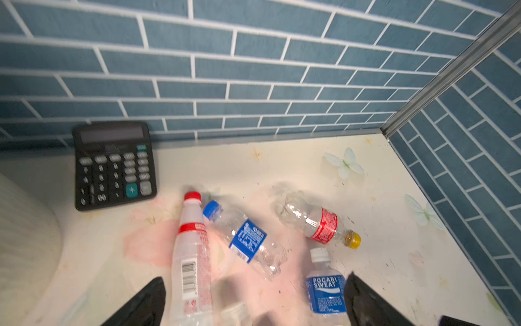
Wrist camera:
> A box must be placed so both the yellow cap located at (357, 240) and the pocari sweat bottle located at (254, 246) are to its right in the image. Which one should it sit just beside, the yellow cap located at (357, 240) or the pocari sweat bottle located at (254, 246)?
the pocari sweat bottle
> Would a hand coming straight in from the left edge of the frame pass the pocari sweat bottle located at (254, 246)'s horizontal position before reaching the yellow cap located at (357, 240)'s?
yes
